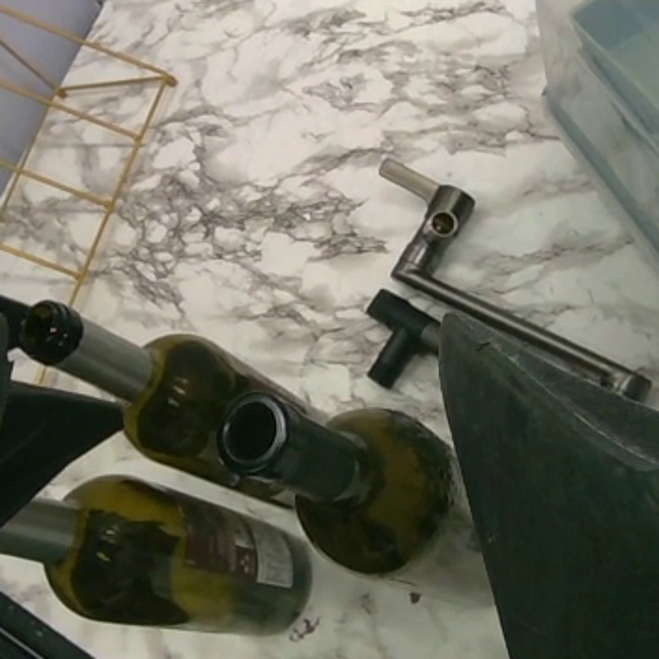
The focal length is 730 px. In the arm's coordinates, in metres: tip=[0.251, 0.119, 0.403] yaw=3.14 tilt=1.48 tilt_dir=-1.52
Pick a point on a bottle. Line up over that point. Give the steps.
Bottle: at (135, 551)
Where the gripper would land: (569, 586)
Error right in the image ≈ -0.180 m
Error up in the image ≈ 0.009 m
Image right, in the arm's axes = (cos(yaw), sin(yaw)) = (cos(3.14), sin(3.14)) = (-1.000, 0.002)
Image up, in the arm's axes = (-sin(yaw), cos(yaw)) = (-0.002, -1.000)
Move = error right × image right + error up × image up = -0.180 × (-1.000, 0.002) + 0.009 × (-0.002, -1.000) = (0.180, -0.009) m
New position = tip + move = (0.251, 0.119) + (0.180, -0.009) = (0.431, 0.110) m
Distance to move = √(0.180² + (-0.009)²) = 0.180 m
Lined up before moving (within 0.02 m)? 0.180 ≥ 0.02, so no
